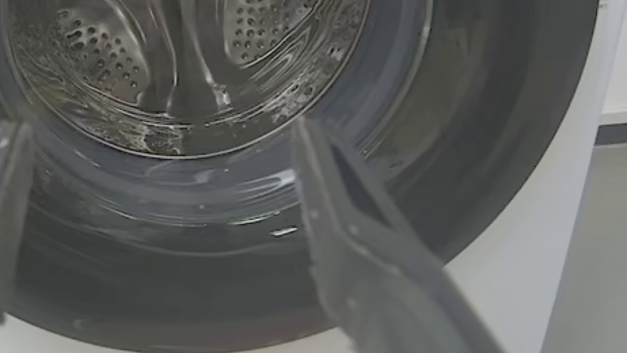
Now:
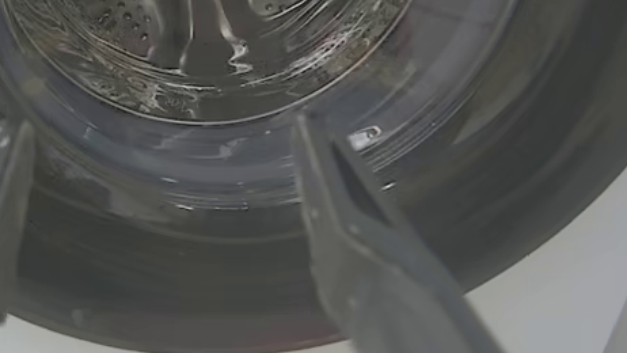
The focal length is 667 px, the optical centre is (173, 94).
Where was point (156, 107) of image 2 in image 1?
[145, 146]
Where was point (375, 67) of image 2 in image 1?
[325, 105]
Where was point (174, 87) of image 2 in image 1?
[160, 127]
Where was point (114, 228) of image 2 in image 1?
[106, 245]
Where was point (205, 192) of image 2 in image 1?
[182, 214]
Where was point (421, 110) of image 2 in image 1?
[359, 143]
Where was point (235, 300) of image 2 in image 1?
[208, 305]
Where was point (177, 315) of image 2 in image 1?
[159, 319]
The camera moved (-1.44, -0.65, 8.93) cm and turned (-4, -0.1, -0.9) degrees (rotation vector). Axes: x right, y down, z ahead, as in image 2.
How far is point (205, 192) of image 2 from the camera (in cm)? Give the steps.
Match in image 1: (182, 214)
Lens distortion: small
With the camera's turn undone = (182, 214) rotated by (4, 0.1, 0.9) degrees = (182, 167)
Shift in y = 167 − 192 = -25 px
Pixels from centre = 167 − 94 = 73 px
Depth = (focal length × move down − pixels from centre × move ahead) / shift = (667 × (-0.65) − 73 × 8.93) / (-25) = (-433.55 − 651.89) / (-25) = -1085.44 / (-25) = 43.4 cm
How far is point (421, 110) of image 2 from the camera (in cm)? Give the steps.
Match in image 1: (359, 143)
Lens distortion: small
With the camera's turn undone = (359, 143) rotated by (4, 0.1, 0.9) degrees = (359, 99)
Shift in x = 359 − 421 = -62 px
Pixels from centre = 359 − 173 = 186 px
Depth = (focal length × move right − pixels from centre × move ahead) / shift = (667 × (-1.44) − 186 × 8.93) / (-62) = (-960.48 − 1660.98) / (-62) = -2621.46 / (-62) = 42.3 cm
